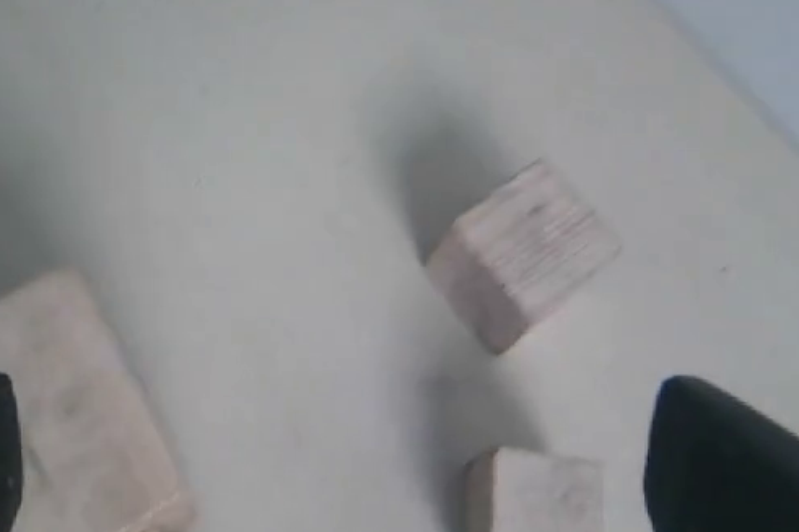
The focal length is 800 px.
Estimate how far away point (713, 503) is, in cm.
10.3
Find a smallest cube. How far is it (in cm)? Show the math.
Location: (531, 510)
Edge pixels: (460, 510), (603, 525)
Apparent size = sqrt((603 - 460)**2 + (525 - 510)**2) = 144 px
Actual size ~ 5.4 cm
Depth = focal length * actual size / apparent size = 800 * 5.4 / 144 = 30.0 cm
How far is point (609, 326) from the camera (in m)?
0.35
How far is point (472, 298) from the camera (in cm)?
32.7
